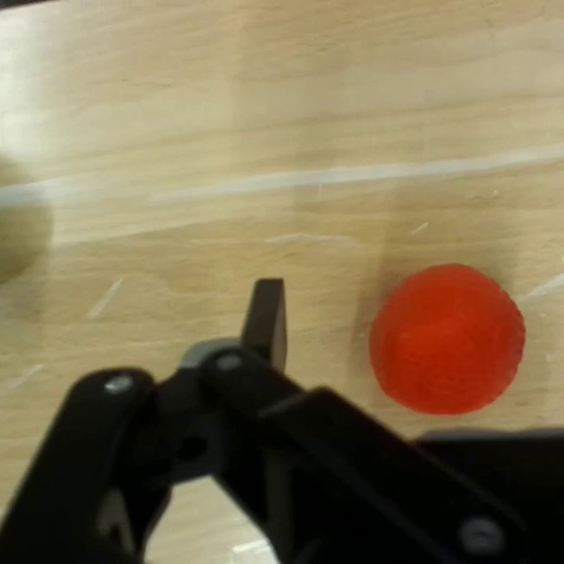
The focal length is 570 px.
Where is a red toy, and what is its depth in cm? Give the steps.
Pixel: (446, 338)
Endpoints: (410, 409), (485, 274)
Apparent size = √((485 − 410)² + (409 − 274)²) = 154 px
Real size ≈ 4.3 cm
Distance = focal length × real size ÷ apparent size = 570 × 4.3 ÷ 154 = 15.9 cm
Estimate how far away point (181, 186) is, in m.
0.187
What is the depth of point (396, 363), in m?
0.153
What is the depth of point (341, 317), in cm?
19.3
